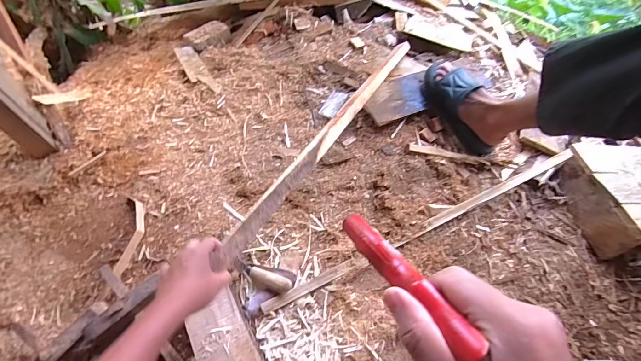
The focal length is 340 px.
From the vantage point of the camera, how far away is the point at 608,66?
53.3 cm

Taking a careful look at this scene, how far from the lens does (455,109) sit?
845 mm

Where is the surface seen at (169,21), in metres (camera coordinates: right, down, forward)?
(-0.489, -0.514, 1.093)

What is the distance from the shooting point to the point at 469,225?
760 mm

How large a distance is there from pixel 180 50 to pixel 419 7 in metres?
0.821

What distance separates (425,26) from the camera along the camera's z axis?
1.063 metres

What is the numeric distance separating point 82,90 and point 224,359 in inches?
31.24

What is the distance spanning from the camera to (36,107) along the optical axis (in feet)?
2.453

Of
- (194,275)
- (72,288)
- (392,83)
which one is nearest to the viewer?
(194,275)

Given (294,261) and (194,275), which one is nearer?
(194,275)

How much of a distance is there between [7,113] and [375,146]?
0.779 meters

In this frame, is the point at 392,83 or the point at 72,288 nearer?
the point at 72,288

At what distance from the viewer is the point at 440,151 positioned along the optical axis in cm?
82.7

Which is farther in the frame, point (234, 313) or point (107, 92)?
point (107, 92)

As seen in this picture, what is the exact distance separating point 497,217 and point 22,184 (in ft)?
3.588

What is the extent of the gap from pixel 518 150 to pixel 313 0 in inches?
30.83

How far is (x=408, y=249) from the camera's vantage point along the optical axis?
70.6cm

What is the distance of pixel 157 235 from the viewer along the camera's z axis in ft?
2.371

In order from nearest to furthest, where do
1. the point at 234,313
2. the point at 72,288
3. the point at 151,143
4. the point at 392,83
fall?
1. the point at 234,313
2. the point at 72,288
3. the point at 151,143
4. the point at 392,83

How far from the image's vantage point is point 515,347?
166mm

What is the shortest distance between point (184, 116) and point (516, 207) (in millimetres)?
848

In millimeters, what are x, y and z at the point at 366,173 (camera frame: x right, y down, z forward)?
(108, -17, 800)

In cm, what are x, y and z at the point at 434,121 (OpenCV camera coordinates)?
(29.5, -15.3, 87.5)
